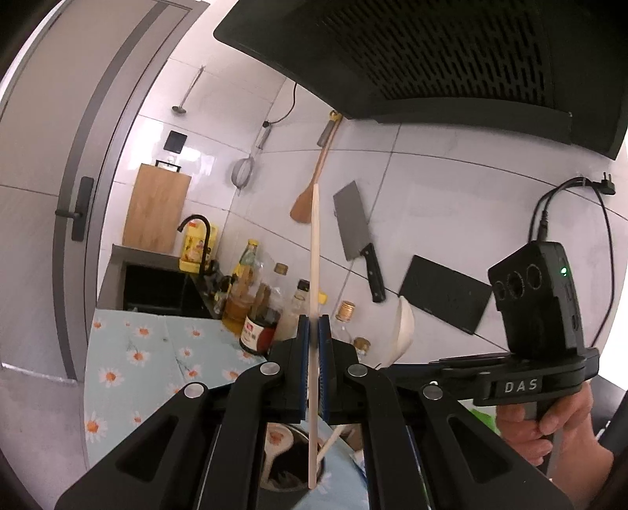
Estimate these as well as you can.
Q: the depth at point (445,295)? (Unit: centimetres)
A: roughly 38.3 centimeters
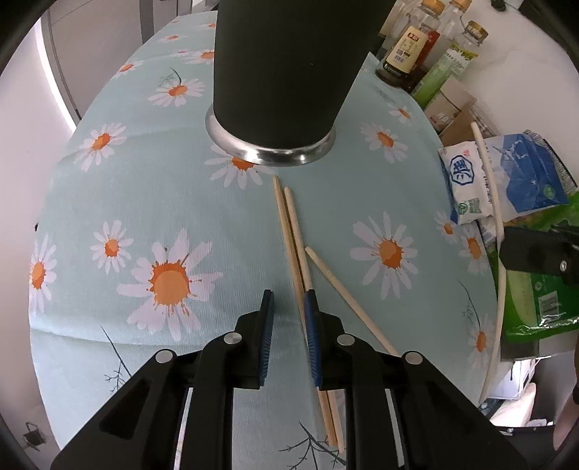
Q: the depth at point (204,60)? (Unit: centimetres)
A: roughly 20.6 centimeters
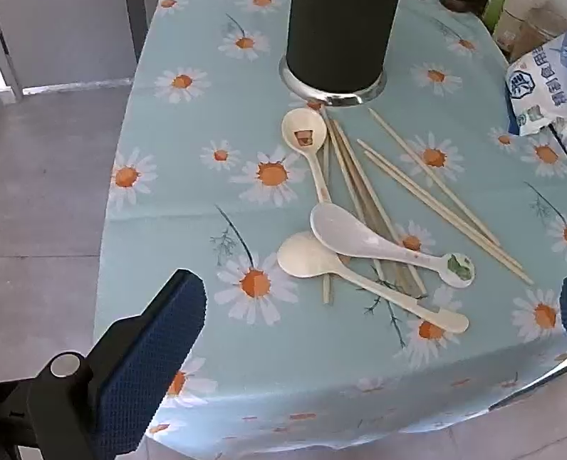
Q: the depth at point (398,66)? (Unit: centimetres)
A: roughly 47.4 centimeters
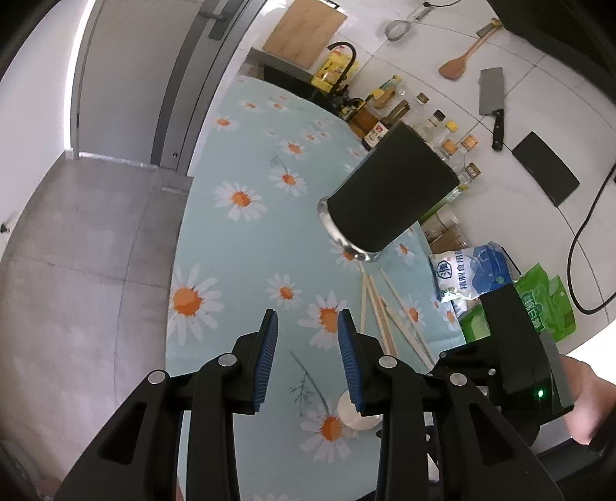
Q: the depth at point (437,95)? (Unit: centimetres)
A: roughly 54.4 centimeters
